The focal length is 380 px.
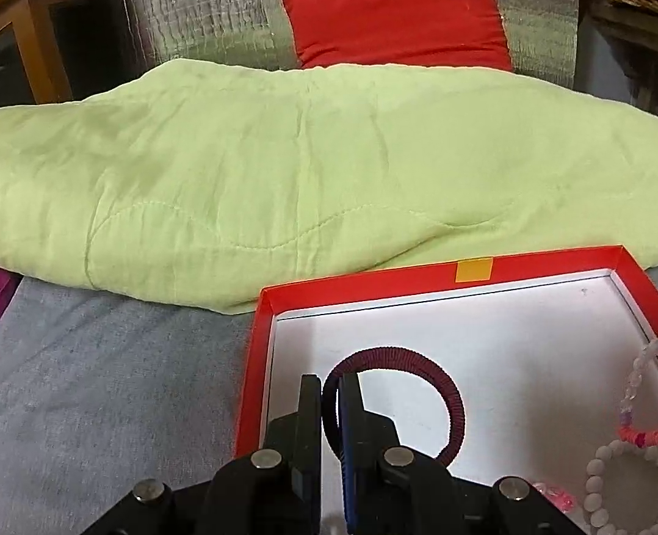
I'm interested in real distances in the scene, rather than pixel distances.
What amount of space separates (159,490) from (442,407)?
15.6 cm

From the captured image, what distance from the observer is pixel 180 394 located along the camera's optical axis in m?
0.21

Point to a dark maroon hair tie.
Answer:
[449,395]

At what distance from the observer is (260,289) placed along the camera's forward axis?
0.788ft

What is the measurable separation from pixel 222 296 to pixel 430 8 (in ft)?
2.11

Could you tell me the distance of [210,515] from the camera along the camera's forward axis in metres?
0.06

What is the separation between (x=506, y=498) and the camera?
0.201 feet

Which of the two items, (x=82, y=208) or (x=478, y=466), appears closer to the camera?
(x=478, y=466)

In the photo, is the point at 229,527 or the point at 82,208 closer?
the point at 229,527

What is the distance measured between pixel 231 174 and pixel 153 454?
0.19 m

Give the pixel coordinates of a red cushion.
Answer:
(397, 16)

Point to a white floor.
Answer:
(529, 338)

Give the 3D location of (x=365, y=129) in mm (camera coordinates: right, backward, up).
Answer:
(28, -272, 105)

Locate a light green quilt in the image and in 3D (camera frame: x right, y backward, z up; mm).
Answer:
(300,175), at (-20, -252, 63)

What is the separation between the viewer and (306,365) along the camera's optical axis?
218 millimetres

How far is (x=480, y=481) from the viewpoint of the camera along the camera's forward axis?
14.9cm

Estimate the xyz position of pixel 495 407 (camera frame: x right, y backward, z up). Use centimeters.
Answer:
(9.0, -17.7, -7.4)

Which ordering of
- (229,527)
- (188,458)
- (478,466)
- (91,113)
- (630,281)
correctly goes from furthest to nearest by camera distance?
(91,113) → (630,281) → (188,458) → (478,466) → (229,527)

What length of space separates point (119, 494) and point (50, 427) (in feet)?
0.28

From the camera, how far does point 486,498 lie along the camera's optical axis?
67 mm

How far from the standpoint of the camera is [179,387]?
0.22 m
